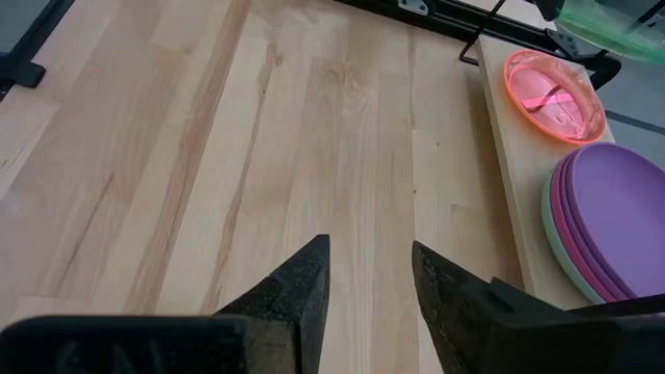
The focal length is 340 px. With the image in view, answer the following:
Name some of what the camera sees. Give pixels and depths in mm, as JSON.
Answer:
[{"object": "shelf", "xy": [525, 224], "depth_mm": 350}]

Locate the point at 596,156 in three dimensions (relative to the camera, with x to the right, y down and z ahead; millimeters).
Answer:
(282, -34, 355)

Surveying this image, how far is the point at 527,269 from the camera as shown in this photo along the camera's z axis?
0.330m

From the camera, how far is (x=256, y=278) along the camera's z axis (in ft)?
0.980

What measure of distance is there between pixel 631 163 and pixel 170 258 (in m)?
0.484

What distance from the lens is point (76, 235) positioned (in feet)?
0.908

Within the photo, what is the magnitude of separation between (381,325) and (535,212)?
206 mm

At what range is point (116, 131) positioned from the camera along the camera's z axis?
0.325m

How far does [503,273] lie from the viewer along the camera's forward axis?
0.369 metres

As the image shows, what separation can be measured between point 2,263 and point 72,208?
0.058 m

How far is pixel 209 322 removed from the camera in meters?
0.036

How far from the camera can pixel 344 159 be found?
1.248 ft

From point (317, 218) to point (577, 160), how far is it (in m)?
0.270

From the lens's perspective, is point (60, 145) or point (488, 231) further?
point (488, 231)

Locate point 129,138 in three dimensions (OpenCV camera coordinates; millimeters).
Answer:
(-198, -48, 324)

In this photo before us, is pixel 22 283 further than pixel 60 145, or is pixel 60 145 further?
pixel 60 145

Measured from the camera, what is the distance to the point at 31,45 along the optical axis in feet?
1.119
